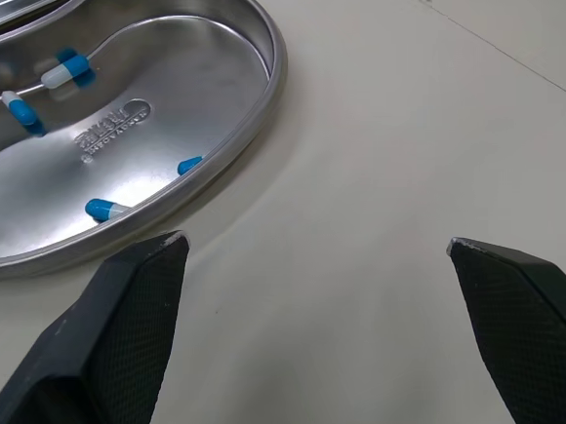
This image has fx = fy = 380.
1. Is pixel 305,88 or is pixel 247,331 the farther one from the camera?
pixel 305,88
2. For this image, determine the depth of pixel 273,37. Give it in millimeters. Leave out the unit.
170
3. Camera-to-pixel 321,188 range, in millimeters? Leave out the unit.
160
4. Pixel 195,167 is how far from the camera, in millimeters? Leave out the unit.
139
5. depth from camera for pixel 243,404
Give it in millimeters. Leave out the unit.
105
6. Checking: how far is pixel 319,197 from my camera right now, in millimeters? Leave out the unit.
158
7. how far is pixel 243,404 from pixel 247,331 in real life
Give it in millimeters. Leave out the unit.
26
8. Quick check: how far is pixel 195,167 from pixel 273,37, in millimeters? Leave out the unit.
75
